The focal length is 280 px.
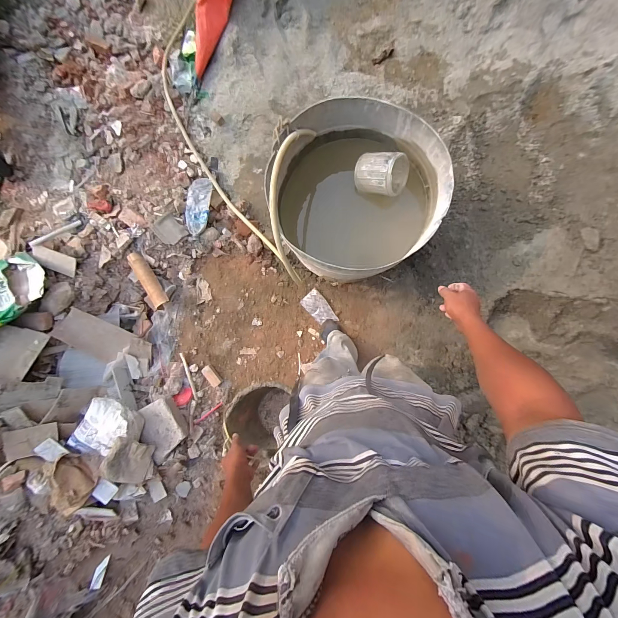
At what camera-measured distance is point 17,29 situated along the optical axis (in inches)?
60.50

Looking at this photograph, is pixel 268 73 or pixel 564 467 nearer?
pixel 564 467

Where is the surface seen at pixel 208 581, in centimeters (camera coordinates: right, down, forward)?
(-9.1, 24.7, 25.6)

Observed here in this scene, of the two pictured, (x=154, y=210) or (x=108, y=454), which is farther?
(x=154, y=210)

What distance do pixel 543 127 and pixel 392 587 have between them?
165.5cm

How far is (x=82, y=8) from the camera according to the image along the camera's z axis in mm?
1461

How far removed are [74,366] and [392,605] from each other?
1623 mm

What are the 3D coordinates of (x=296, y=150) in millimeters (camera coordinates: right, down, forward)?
(-45, -583, 1030)

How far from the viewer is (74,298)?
1293 mm

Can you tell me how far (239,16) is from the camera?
1.241 meters

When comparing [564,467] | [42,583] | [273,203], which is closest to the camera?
[564,467]

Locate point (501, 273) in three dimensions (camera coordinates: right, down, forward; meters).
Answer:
(0.799, -0.151, 1.168)

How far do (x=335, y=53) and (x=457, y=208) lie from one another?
2.985 feet

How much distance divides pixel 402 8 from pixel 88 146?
5.354 feet

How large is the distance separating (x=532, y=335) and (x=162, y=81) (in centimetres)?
209.6

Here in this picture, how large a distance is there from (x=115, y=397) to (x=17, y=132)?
149.1 cm

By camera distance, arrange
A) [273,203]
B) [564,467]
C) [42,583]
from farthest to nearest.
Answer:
[42,583]
[273,203]
[564,467]

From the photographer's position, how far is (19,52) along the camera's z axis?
1479 mm

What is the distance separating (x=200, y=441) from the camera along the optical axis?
1.371 meters

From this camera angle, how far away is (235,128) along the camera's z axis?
132.7 centimetres

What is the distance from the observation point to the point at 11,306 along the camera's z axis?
1.158 metres

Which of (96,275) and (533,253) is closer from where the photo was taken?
(533,253)

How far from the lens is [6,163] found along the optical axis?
1.456 metres
